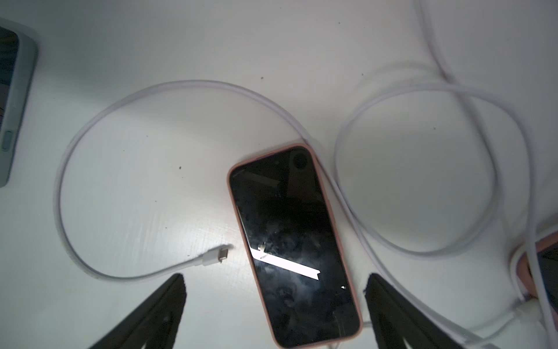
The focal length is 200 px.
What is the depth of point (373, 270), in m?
0.160
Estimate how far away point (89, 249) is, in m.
0.191
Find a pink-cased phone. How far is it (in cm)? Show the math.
Position in the image: (290, 242)
Edge pixels: (249, 261), (339, 236)
Size in the image = sqrt((339 - 249)^2 + (261 - 236)^2) = 93 px
True size: about 7.6 cm
Distance from the camera = focal length * true size / size in the image = 200 * 7.6 / 93 = 16.3 cm
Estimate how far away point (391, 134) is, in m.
0.155
